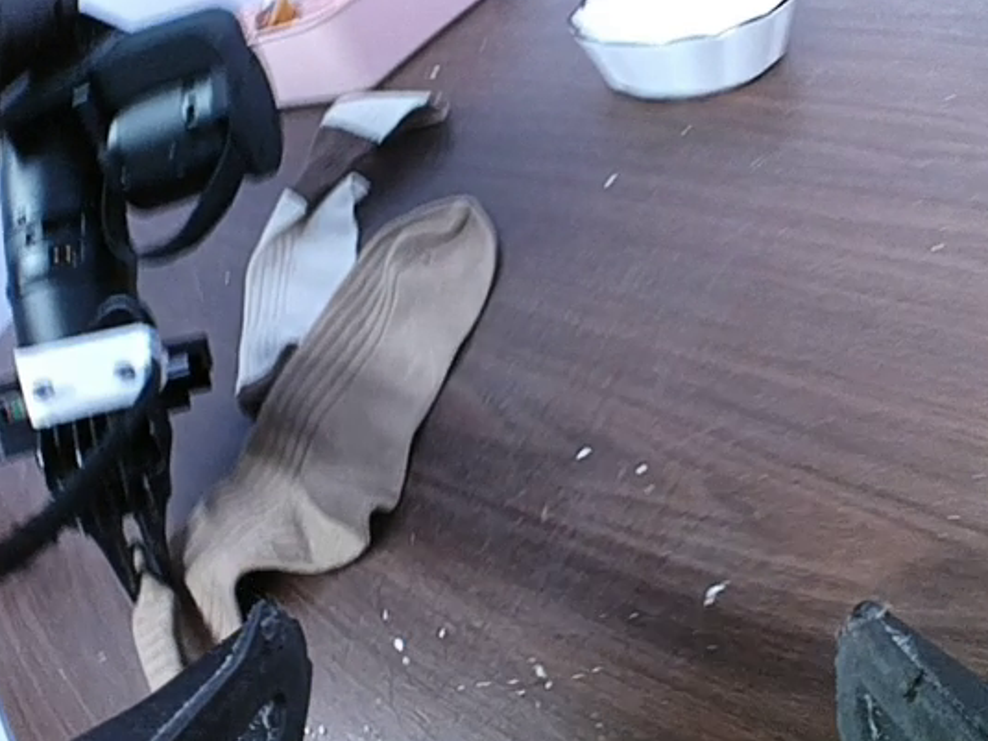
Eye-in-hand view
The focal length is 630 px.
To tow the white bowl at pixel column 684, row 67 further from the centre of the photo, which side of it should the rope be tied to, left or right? Right
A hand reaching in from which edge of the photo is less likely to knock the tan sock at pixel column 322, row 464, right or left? Right
